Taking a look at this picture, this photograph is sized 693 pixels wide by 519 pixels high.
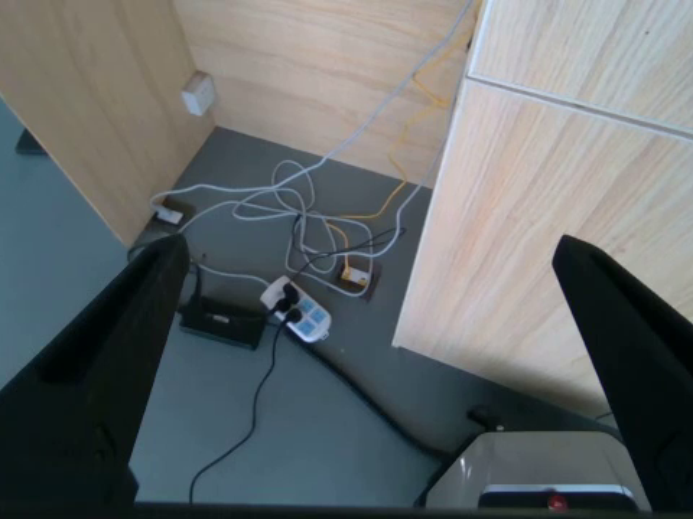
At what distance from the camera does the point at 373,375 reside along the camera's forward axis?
1.017 meters

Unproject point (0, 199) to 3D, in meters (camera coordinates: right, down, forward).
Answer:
(-0.880, -0.152, 1.202)

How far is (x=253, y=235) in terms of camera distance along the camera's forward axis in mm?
1156

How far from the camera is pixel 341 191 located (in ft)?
3.983

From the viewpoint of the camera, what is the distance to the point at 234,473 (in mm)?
920

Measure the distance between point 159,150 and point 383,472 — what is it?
0.871 m

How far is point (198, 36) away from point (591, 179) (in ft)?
3.074

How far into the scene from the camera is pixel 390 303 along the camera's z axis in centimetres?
109.0

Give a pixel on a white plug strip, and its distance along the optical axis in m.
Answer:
[305,307], 1.063 m

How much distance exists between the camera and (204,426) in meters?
0.959

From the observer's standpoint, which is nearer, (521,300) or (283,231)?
(521,300)

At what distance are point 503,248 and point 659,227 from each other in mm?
165

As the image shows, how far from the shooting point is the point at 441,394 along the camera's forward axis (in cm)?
100.0

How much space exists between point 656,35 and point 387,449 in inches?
32.60

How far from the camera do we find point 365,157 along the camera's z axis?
1207 mm

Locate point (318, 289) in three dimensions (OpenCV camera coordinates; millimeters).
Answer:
(-64, 67, 1102)

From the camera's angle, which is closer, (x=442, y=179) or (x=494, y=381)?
(x=442, y=179)

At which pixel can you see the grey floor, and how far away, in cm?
[23,188], 122.1 cm

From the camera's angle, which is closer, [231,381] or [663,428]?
[663,428]
